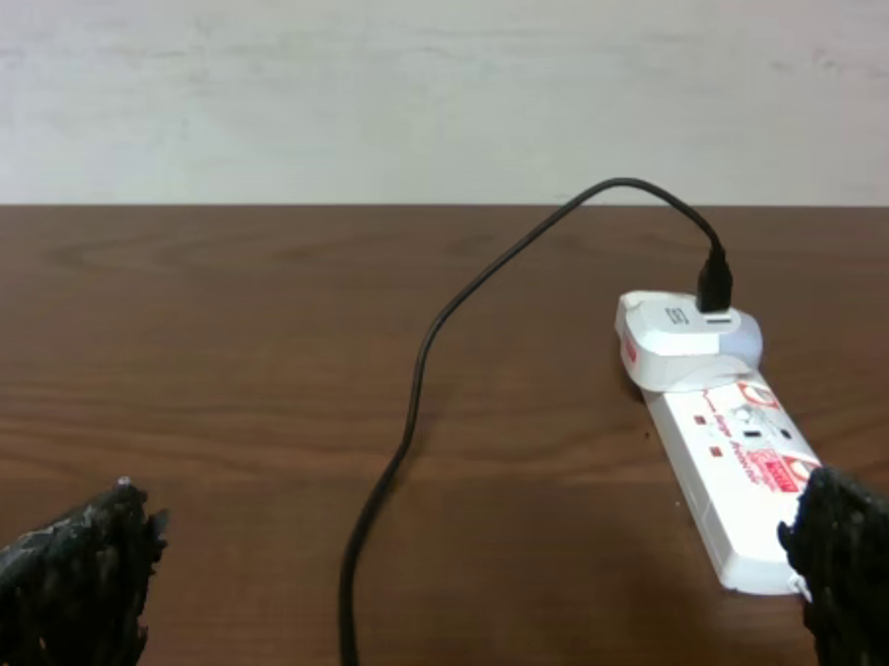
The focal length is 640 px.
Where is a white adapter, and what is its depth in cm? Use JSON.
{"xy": [741, 455], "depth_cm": 29.8}
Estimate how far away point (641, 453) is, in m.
0.335
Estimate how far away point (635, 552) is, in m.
0.283
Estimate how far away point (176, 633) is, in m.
0.253
